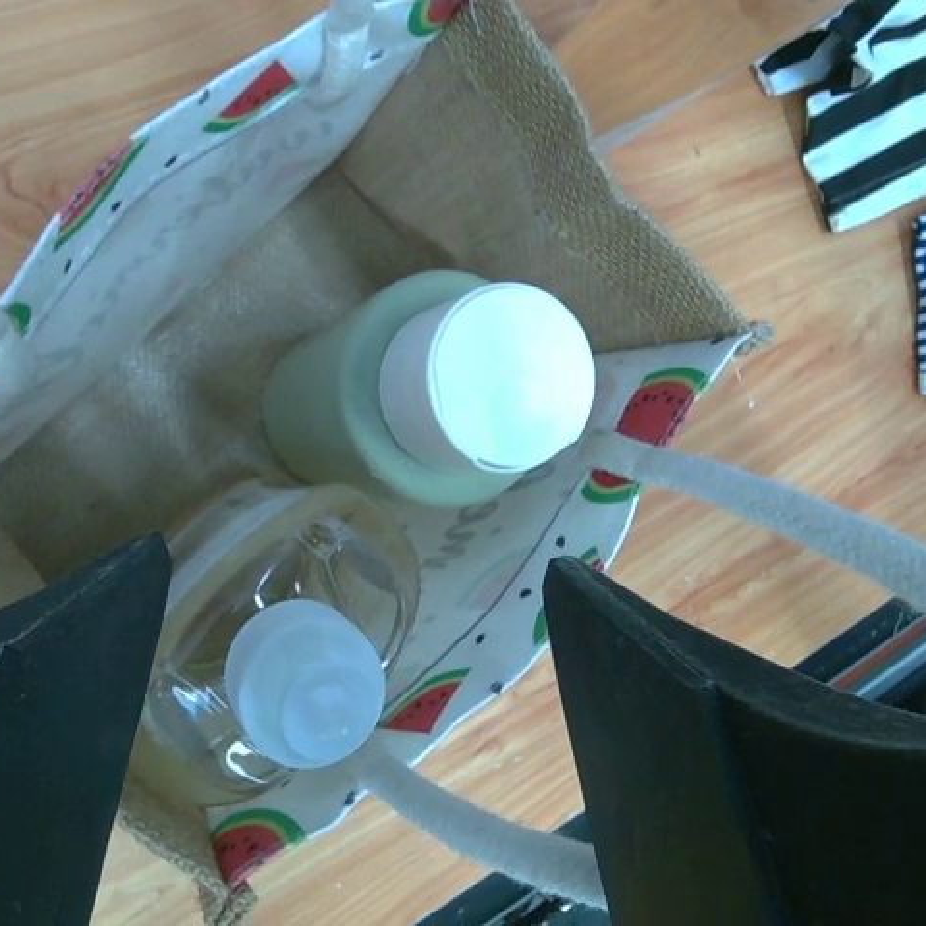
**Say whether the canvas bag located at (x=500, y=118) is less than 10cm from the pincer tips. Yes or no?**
no

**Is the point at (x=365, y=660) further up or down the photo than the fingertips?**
down

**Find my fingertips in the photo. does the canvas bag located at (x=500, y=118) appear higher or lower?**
higher

